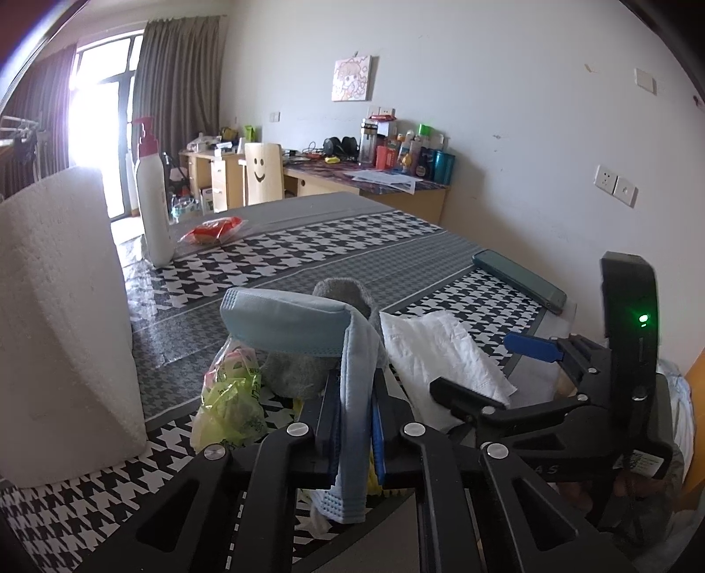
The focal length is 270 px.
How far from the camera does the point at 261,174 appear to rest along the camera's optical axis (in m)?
1.052

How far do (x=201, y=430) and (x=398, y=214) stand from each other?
1.750ft

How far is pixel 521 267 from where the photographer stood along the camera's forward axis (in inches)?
15.04

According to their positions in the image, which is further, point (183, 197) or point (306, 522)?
point (183, 197)

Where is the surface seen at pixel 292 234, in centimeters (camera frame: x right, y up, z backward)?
(-9.5, 11.0, -39.5)

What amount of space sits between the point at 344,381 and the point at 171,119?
151.62 inches

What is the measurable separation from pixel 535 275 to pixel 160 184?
1.806 feet

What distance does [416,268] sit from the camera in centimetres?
35.0

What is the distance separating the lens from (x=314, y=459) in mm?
69

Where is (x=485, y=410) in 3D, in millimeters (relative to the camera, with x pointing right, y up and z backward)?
(68, -53, -122)

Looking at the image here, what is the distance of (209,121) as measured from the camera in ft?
8.254

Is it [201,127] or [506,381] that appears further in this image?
[201,127]

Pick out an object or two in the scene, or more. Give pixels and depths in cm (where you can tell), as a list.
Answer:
- yellow-green plastic bag [229,397]: 12.5 cm
- large white foam block [62,318]
- light blue face mask [304,324]: 12.1 cm
- grey sock [339,293]

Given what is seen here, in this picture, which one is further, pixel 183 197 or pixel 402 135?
pixel 183 197

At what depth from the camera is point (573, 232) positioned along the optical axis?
0.768 meters

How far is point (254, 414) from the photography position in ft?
0.421

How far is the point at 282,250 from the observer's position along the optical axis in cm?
34.9

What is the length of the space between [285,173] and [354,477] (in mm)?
1083
